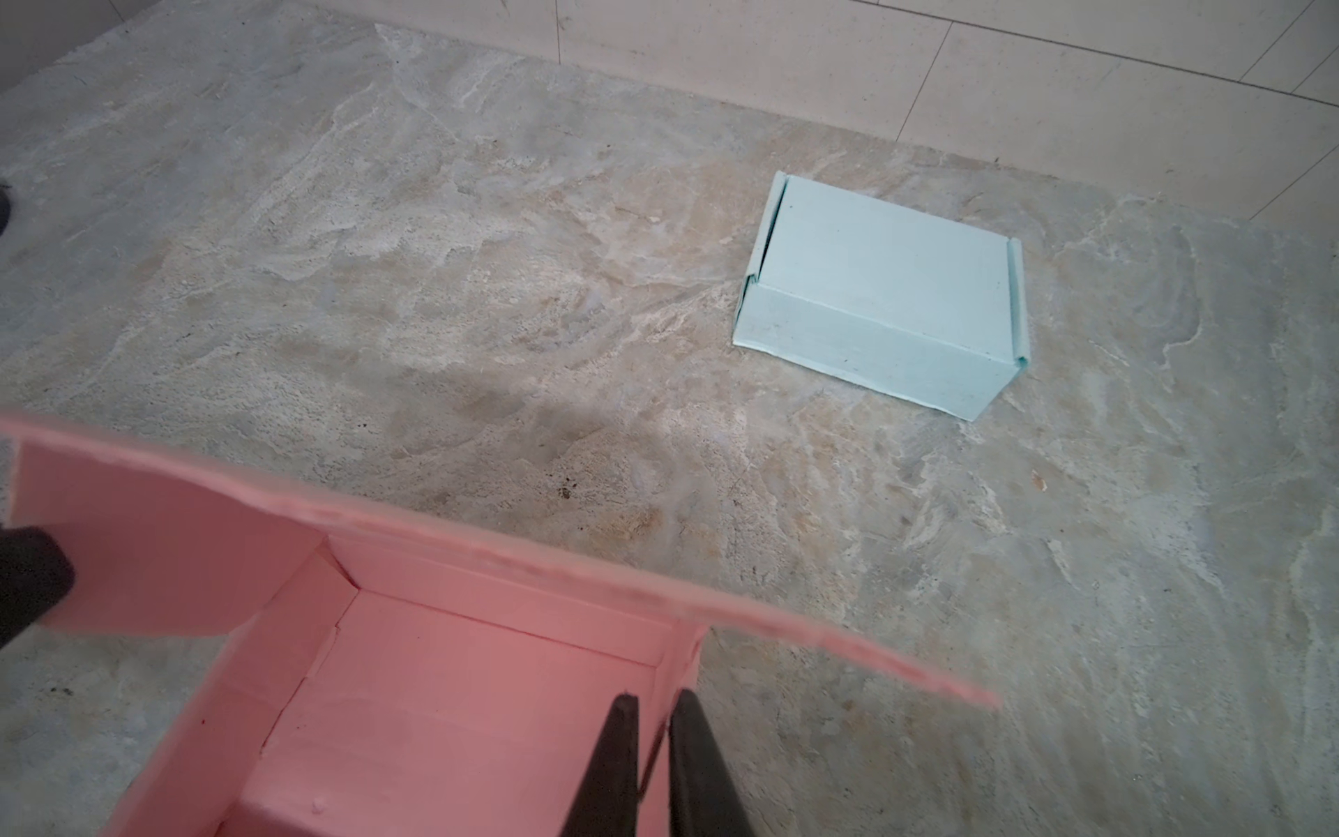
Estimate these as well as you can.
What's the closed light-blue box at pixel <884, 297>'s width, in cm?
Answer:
15.7 cm
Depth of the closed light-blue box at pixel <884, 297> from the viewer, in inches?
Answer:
10.4 in
